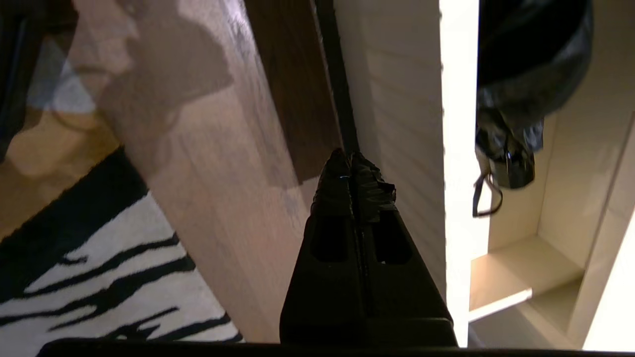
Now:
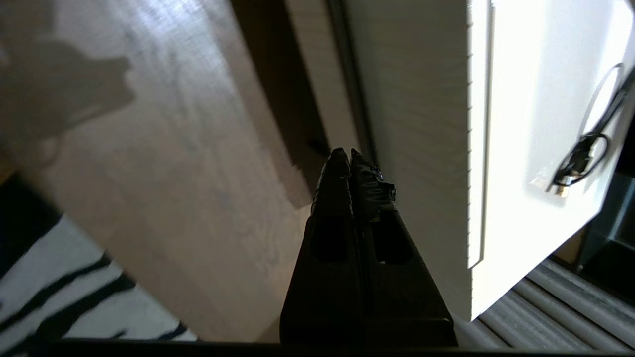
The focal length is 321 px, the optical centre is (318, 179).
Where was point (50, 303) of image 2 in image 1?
[124, 266]
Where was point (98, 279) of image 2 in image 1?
[165, 255]
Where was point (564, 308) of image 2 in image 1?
out of view
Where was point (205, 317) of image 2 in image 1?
[249, 313]
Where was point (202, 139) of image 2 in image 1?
[285, 143]
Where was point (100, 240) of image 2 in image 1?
[173, 221]
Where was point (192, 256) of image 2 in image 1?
[250, 253]
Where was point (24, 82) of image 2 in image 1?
[145, 67]
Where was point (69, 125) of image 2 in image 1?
[172, 111]
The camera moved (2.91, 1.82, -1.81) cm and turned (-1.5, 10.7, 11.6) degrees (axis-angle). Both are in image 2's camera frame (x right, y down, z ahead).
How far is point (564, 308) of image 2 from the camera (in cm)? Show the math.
Match in image 1: out of view, so can't triangulate
Estimated depth: about 65.8 cm
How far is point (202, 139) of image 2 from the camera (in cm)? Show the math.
Match in image 1: (285, 143)
Lens distortion: small
Corrected for the turn = (285, 143) rotated by (1.5, -10.7, -11.6) degrees = (215, 147)
Disparity in x = 215 - 202 = 13 px
Pixels from centre = 215 - 318 = -103 px
Depth = (focal length * move right - pixels from centre * move ahead) / disparity = (321 * 2.91 - (-103) * (-1.81)) / 13 = (934.11 - 186.43) / 13 = 747.68 / 13 = 57.5 cm
